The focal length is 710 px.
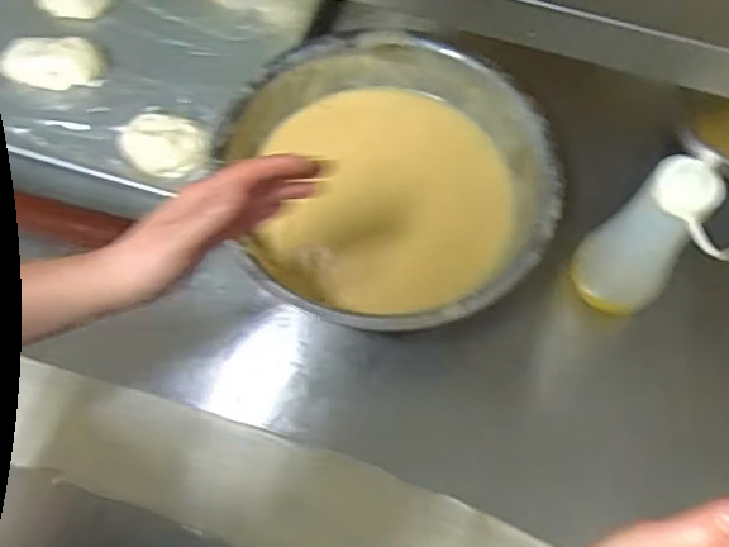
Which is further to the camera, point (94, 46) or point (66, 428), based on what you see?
point (94, 46)

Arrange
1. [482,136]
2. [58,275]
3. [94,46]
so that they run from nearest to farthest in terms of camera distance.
[58,275], [482,136], [94,46]

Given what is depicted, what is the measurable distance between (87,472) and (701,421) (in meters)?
0.572

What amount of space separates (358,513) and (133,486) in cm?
19.9

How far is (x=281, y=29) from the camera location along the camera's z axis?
0.830 m

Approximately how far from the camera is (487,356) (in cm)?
71.7

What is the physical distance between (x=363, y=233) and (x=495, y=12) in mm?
270

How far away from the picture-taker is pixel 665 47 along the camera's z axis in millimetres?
479

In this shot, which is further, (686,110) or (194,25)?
(194,25)

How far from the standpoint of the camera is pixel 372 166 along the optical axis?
729 millimetres

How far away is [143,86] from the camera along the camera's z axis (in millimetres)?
816

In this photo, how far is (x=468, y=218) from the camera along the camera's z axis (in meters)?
0.712

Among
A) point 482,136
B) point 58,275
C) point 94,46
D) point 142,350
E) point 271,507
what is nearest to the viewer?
point 58,275

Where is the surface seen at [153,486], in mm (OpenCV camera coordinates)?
(-185, 187, 626)

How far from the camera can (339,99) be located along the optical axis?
0.760 meters

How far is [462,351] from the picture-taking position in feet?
2.326

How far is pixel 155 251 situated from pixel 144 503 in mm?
285

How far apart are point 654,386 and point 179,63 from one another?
2.063 feet

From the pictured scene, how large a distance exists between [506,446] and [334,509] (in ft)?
0.694

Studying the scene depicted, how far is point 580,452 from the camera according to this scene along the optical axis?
2.346 feet

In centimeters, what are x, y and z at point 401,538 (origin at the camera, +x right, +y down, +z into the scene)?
(3.2, 22.5, 60.7)

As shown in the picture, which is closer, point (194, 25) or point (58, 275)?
point (58, 275)

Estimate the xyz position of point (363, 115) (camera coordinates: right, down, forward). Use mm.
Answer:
(-1, -166, 750)
